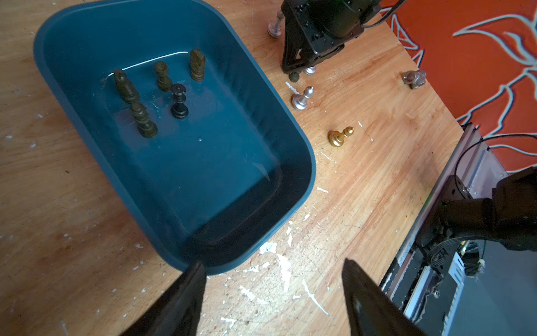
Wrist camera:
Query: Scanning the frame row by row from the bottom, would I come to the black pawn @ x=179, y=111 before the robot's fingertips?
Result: nope
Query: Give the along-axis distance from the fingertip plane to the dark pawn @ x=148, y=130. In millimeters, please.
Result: 129 mm
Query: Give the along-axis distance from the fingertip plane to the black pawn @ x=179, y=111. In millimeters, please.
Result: 156 mm
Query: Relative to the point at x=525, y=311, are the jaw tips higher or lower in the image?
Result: higher
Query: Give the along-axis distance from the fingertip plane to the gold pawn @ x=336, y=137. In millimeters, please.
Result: 216 mm
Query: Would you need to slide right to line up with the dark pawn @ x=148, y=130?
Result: nope
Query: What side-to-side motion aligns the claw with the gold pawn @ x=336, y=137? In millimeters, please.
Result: right by 102 mm
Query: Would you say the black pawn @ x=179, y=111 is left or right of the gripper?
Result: left
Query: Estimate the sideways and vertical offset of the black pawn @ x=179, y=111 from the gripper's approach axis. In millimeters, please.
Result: left by 105 mm and up by 40 mm
